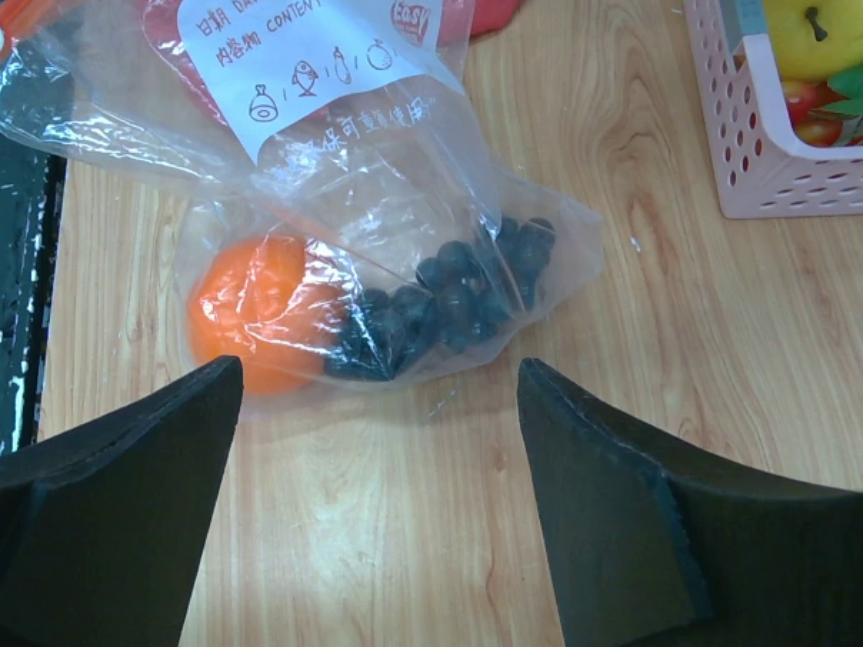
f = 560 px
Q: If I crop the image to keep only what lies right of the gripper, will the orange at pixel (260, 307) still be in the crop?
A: no
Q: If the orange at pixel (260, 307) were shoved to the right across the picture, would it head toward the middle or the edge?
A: the middle
